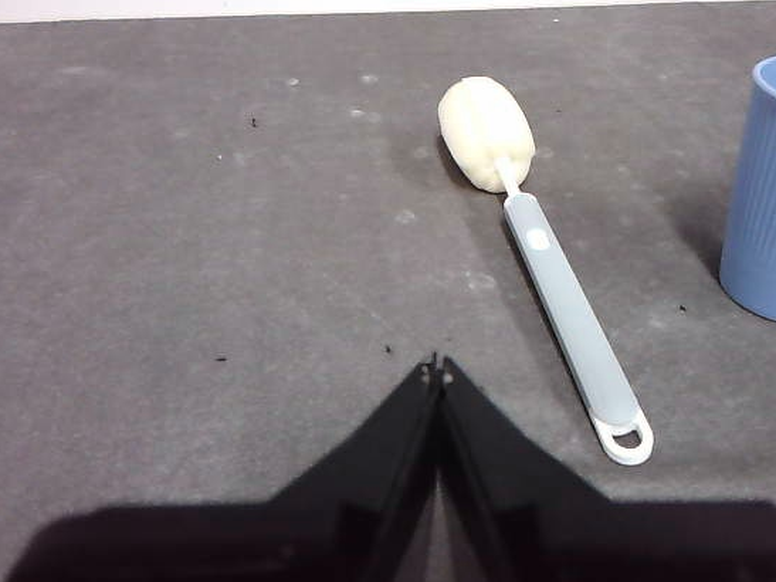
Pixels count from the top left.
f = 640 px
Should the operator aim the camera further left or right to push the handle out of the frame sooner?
Left

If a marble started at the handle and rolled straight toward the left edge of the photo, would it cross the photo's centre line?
Yes

